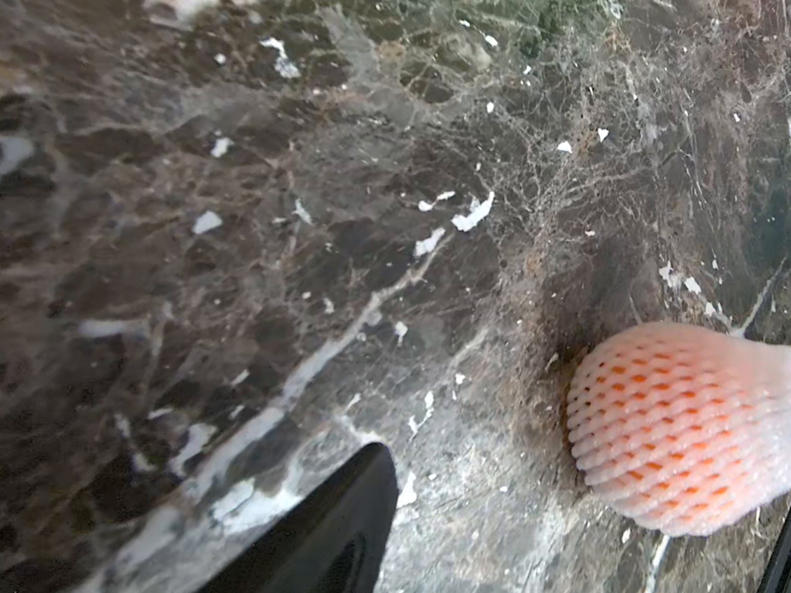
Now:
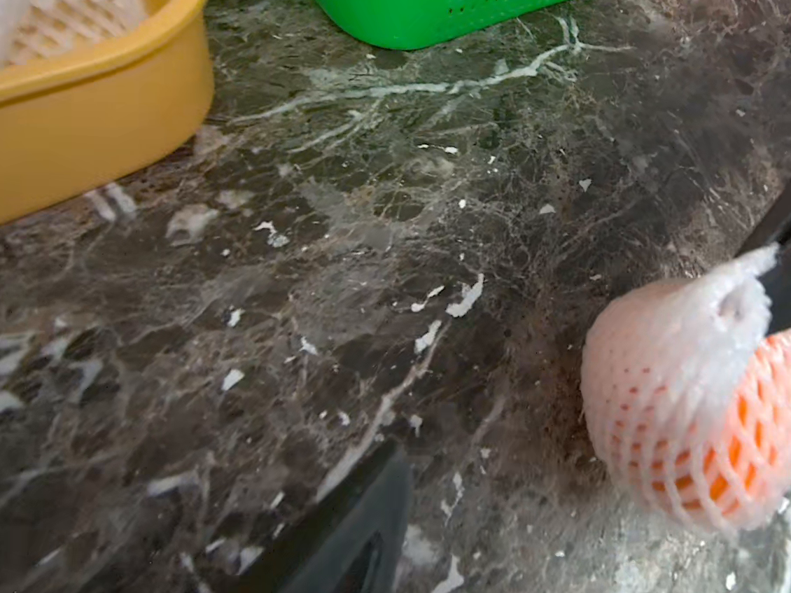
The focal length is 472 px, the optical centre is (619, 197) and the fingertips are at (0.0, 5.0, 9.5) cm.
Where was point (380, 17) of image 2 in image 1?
out of view
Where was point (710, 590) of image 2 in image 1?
[611, 541]
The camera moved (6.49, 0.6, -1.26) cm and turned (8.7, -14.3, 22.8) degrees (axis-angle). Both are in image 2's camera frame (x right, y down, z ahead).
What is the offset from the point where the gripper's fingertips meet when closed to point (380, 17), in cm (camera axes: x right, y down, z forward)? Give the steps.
Match in image 1: out of view, so can't triangulate
Estimated depth ≈ 22.2 cm
Right of the camera ≈ -11.2 cm
Down from the camera ≈ -7.9 cm
From the fingertips = (right, down, depth) − fingertips = (-11.2, -7.9, 22.2) − (0.0, 5.0, 9.5) = (-11.2, -12.9, 12.7) cm
Between the fingers? no
